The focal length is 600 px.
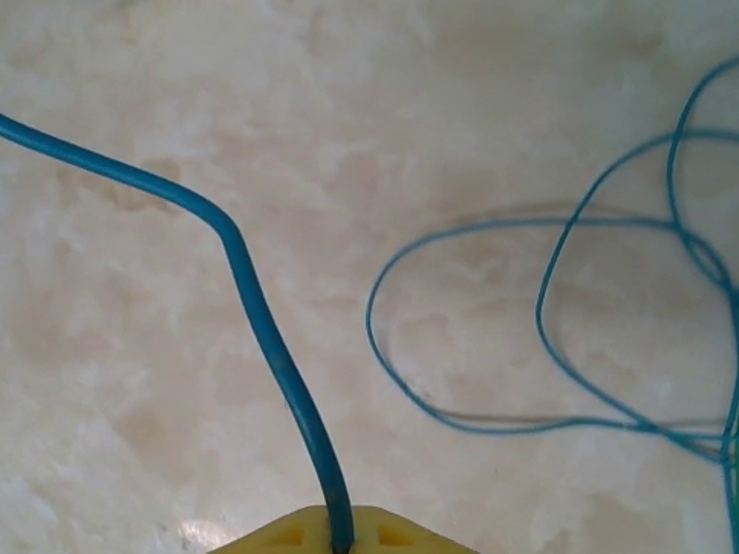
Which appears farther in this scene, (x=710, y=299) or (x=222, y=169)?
(x=222, y=169)

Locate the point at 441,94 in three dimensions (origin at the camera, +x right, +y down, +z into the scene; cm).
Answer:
(2.9, -7.3, 24.9)

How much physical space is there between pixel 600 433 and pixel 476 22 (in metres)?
0.166

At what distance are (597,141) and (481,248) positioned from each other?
5.7 cm

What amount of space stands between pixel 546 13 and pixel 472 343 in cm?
13.1

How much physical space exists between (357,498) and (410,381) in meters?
0.051

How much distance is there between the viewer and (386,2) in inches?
10.31

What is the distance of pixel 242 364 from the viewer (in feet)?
0.847

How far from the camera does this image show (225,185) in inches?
10.74

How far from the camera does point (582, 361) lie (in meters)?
0.219

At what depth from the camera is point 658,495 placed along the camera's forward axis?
0.676 ft

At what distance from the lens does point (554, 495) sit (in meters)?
0.215

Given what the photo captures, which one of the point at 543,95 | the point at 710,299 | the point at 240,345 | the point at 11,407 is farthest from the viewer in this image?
the point at 11,407

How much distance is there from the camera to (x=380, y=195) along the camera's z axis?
25.1 cm

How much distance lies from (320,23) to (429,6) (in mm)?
48

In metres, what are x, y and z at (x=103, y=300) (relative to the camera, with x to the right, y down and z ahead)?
(-0.129, 0.011, 0.284)

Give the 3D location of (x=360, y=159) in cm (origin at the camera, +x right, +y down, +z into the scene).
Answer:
(-0.4, -4.9, 25.5)

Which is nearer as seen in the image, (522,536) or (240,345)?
(522,536)

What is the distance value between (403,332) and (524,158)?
0.081m

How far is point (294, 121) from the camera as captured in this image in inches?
10.51

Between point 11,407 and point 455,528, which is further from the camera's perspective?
point 11,407

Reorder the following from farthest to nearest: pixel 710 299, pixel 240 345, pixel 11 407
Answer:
pixel 11 407 → pixel 240 345 → pixel 710 299

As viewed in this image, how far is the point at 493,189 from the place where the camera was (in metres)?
0.238
